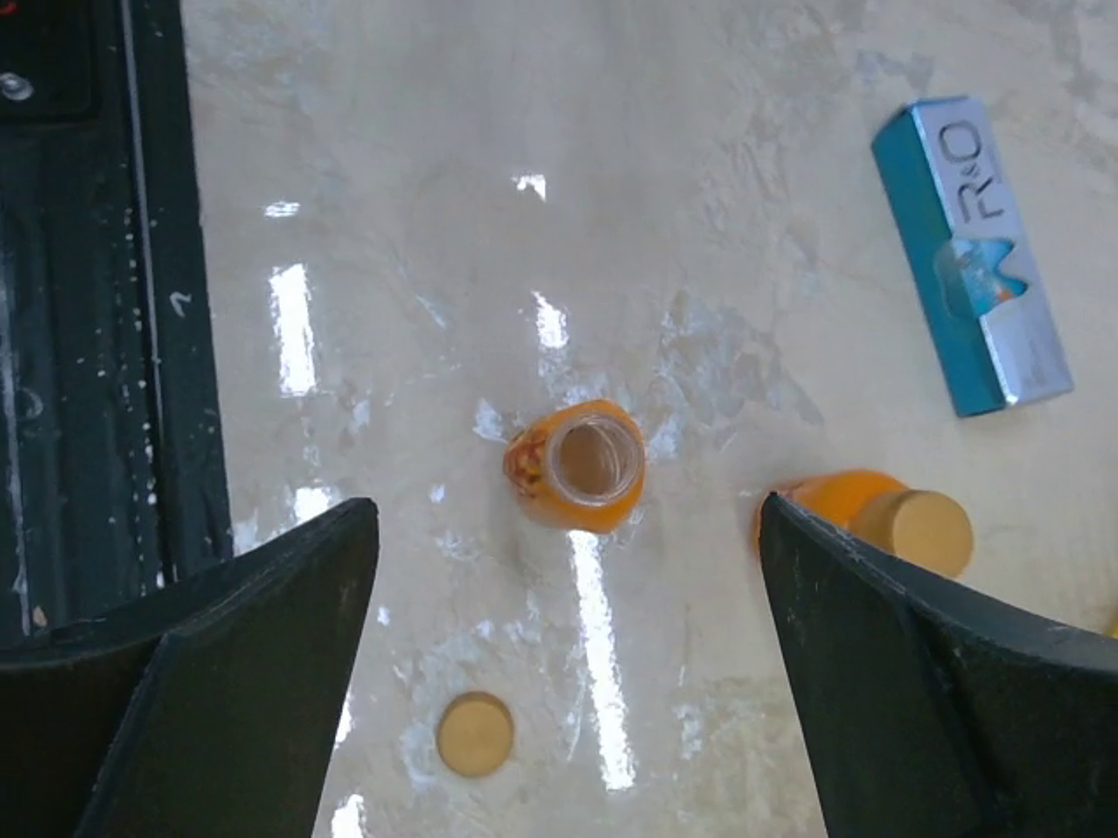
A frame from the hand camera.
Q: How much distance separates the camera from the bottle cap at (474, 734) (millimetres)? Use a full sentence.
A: The depth of the bottle cap at (474, 734) is 350 millimetres.
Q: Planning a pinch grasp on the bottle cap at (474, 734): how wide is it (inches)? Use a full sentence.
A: The bottle cap at (474, 734) is roughly 1.6 inches across.
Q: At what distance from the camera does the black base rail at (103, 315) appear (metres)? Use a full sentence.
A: The black base rail at (103, 315) appears at a camera distance of 0.358 metres.
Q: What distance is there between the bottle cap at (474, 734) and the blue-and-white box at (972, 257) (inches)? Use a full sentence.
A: distance from the bottle cap at (474, 734) to the blue-and-white box at (972, 257) is roughly 15.1 inches
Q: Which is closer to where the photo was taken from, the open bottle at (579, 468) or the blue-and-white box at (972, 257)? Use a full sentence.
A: Between the open bottle at (579, 468) and the blue-and-white box at (972, 257), the one closer to the camera is the open bottle.
